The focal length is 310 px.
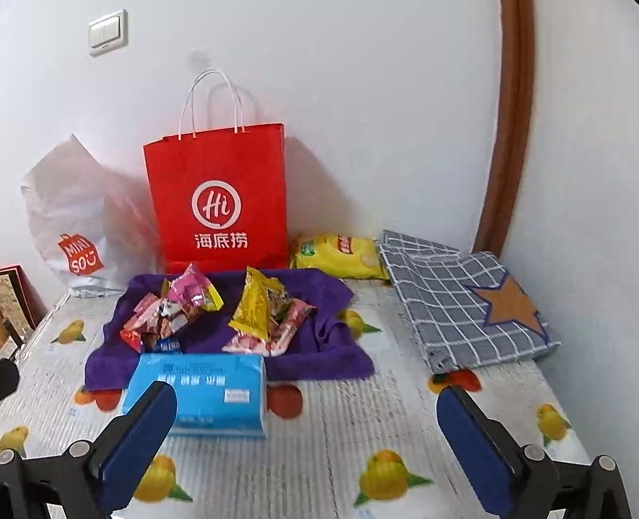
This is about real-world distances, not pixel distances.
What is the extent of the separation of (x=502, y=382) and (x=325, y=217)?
45.4 centimetres

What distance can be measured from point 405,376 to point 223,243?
14.26 inches

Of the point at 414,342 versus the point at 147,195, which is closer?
the point at 414,342

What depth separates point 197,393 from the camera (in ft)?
0.90

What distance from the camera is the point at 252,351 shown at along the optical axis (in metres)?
0.39

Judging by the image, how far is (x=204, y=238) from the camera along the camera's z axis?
1.664 feet

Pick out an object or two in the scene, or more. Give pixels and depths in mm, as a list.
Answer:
- purple towel (326, 351): 378 mm
- red paper bag (220, 197): 473 mm
- snacks (252, 309): 383 mm
- tissue pack (200, 390): 276 mm

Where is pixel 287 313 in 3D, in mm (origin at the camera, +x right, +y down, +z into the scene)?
(-47, 79, 447)

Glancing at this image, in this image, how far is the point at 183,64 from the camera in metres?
0.44

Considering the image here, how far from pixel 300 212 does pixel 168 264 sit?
0.28 meters

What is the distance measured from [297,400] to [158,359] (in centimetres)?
17.5

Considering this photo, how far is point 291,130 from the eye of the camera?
0.54 m

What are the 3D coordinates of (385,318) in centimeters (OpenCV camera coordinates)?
(10.5, 9.2, 47.4)

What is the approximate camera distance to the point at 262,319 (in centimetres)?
38.2

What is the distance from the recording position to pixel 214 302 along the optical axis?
449mm

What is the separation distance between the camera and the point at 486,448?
65 millimetres

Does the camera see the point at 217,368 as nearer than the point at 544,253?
Yes

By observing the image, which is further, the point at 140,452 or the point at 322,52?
the point at 322,52
